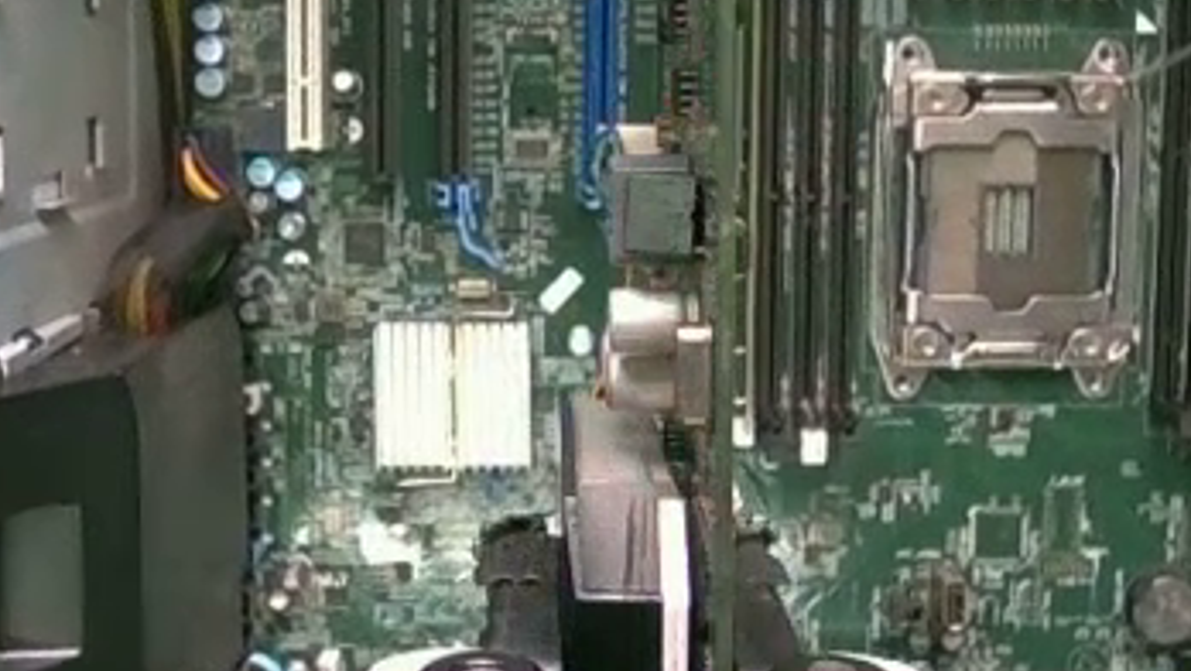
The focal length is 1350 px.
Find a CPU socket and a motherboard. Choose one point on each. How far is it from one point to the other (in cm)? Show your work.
CPU socket: pixel (1007, 176), depth ≈ 38.0 cm
Motherboard: pixel (970, 66), depth ≈ 38.0 cm
Gap across the image ≈ 3.3 cm
Depth gap = 38.0 - 38.0 = 0.0 cm
Distance = √(gap across the image² + depth gap²) = √(3.3² + 0.0²) = 3.3 cm
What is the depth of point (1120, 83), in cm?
37.8
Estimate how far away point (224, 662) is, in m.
0.35
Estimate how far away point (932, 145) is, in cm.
37.8
